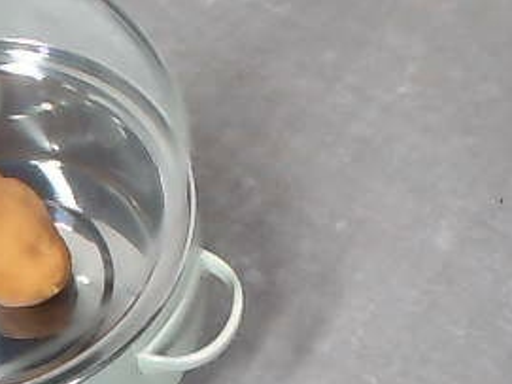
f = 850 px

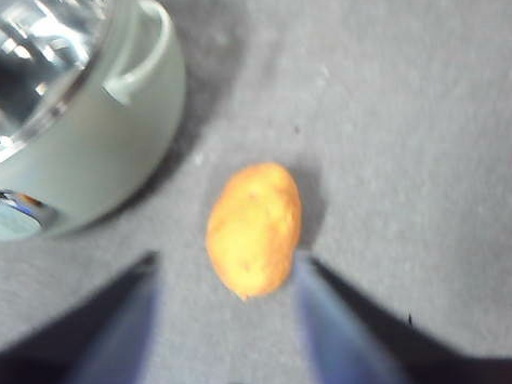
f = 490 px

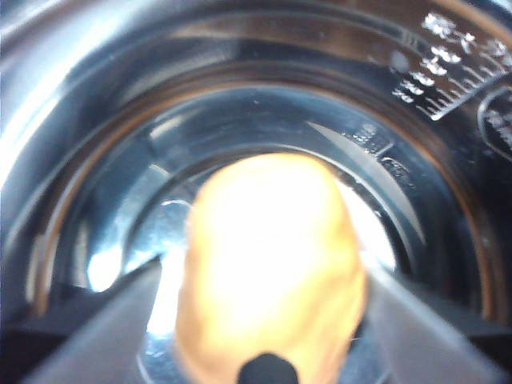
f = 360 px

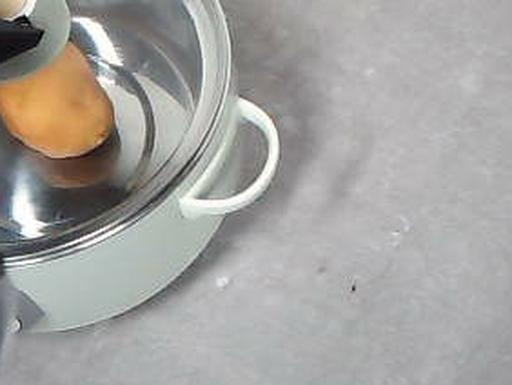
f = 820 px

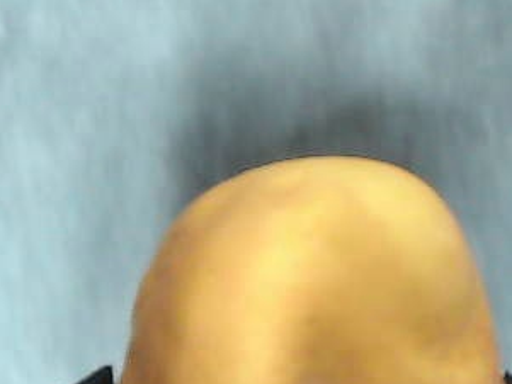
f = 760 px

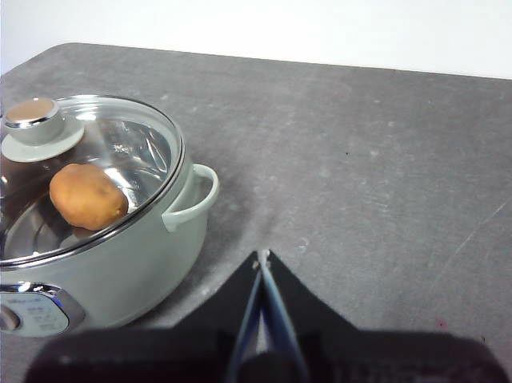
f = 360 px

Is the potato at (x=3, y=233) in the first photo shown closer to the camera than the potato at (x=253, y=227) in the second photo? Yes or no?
no

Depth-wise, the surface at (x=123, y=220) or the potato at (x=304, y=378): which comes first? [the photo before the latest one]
the potato at (x=304, y=378)

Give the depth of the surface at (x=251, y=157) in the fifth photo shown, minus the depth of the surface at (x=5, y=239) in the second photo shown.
-0.216 m

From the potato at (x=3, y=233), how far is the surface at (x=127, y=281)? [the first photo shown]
0.078 m

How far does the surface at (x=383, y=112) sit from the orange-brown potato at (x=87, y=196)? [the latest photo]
0.475 m

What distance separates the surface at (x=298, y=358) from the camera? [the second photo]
0.339 m

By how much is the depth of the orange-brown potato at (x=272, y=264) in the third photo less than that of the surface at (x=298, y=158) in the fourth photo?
0.482 m

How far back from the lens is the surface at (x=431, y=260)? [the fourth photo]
0.550 m

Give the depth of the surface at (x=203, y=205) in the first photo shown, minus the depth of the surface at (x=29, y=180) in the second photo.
0.301 m

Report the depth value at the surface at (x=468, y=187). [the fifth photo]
0.147 m

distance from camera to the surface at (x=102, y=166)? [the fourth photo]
0.519 m

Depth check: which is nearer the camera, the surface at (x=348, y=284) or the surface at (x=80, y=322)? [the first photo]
the surface at (x=80, y=322)

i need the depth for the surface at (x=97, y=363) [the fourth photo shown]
0.523 m

